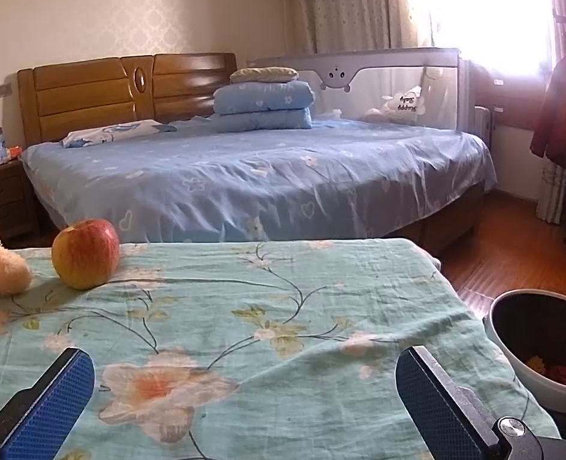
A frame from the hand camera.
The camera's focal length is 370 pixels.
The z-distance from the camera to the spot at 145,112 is 2.431 m.
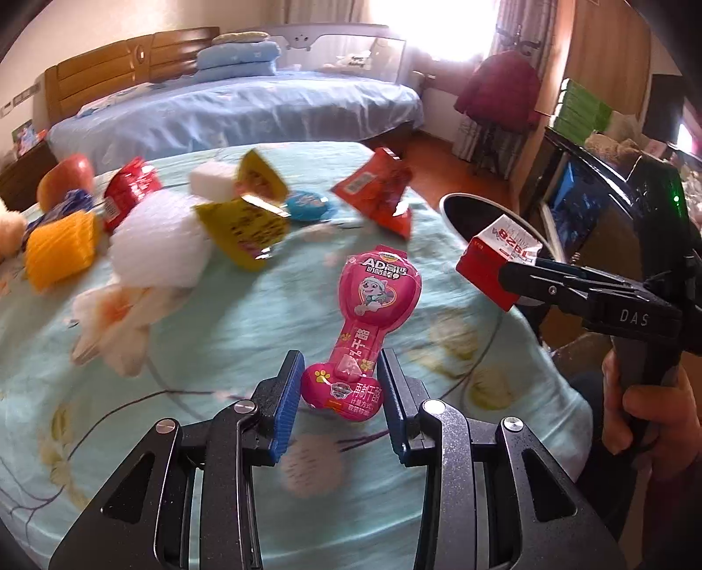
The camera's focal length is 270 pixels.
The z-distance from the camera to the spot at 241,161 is 0.160 m.
